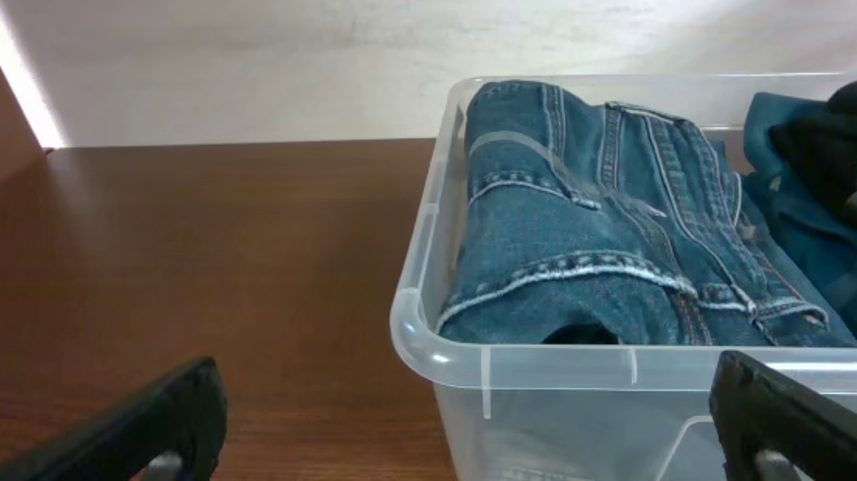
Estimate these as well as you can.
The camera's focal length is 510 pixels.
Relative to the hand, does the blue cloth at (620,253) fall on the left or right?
right
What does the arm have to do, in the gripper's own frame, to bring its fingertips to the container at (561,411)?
3.3cm right / 7.9cm down / 6.2cm forward
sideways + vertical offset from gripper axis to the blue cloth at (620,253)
5.7cm right / 3.1cm down
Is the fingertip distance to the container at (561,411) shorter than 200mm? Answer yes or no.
yes
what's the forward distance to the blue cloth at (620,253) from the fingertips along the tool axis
9.6cm
